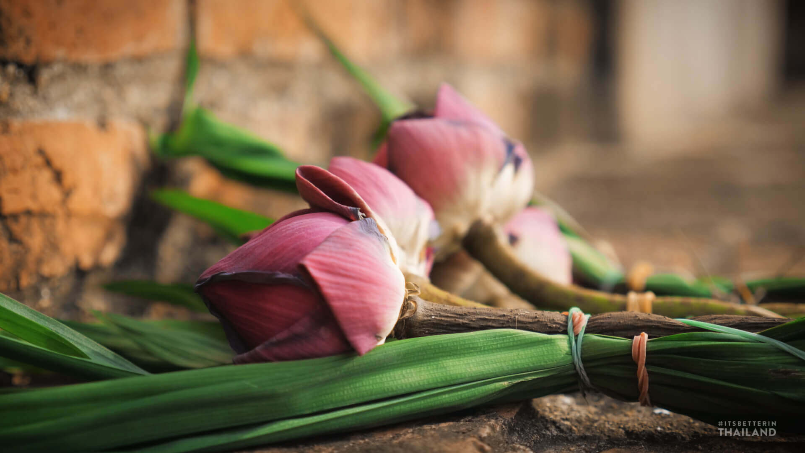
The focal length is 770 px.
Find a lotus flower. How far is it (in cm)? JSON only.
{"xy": [310, 279], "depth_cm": 24.7}
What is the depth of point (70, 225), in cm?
39.4
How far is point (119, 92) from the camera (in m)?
0.43
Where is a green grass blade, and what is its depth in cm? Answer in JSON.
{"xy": [224, 143], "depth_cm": 43.8}
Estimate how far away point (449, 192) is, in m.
0.34
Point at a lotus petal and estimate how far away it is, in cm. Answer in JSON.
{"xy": [276, 247], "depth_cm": 26.0}
